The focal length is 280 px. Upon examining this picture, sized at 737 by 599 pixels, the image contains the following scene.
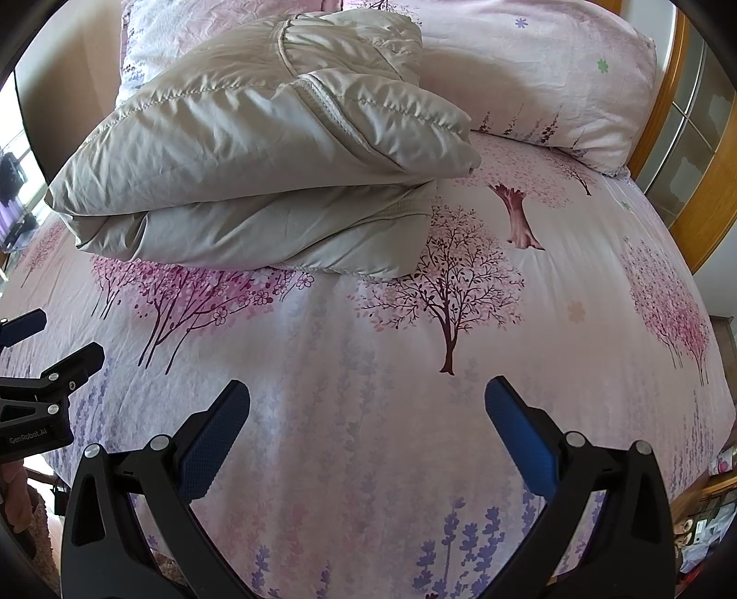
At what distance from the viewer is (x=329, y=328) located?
160 mm

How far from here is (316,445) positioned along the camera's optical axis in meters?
0.12

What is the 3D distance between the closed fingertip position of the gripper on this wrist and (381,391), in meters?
0.02

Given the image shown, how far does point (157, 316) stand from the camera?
0.523 ft

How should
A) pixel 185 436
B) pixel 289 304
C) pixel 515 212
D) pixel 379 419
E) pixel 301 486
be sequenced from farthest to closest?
pixel 515 212, pixel 289 304, pixel 379 419, pixel 301 486, pixel 185 436

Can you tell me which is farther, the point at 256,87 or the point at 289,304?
the point at 289,304

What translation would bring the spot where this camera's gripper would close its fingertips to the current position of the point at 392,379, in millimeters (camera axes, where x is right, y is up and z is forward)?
(12, -5, 15)

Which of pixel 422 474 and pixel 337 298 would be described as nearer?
pixel 422 474

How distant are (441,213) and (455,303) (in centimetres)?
9.0

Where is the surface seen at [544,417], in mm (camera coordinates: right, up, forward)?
(57, -38, 73)

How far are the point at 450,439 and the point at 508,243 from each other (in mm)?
160

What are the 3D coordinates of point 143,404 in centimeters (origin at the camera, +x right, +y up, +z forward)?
(-13.6, -6.3, 12.5)

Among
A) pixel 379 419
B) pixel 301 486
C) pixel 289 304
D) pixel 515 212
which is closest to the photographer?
pixel 301 486

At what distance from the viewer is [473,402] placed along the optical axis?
13.8 cm

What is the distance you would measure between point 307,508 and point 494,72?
1.520 feet

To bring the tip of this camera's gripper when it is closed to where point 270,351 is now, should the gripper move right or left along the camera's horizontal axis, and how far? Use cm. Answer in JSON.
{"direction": "left", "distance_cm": 5.5}

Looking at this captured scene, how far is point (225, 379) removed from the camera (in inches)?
5.52

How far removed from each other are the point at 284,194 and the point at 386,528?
177 millimetres

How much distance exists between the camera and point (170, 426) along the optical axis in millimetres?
121

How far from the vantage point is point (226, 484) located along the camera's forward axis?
0.11m

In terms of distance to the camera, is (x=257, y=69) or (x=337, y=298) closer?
(x=257, y=69)

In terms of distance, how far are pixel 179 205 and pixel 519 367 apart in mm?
208

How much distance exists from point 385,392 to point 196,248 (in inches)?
5.21

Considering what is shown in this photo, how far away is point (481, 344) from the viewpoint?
15.8 cm

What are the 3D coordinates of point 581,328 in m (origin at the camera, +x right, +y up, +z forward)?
(0.158, -0.021, 0.165)

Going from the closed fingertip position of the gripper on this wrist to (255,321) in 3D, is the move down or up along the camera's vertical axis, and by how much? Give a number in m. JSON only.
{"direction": "up", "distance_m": 0.024}

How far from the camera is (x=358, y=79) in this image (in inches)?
3.73
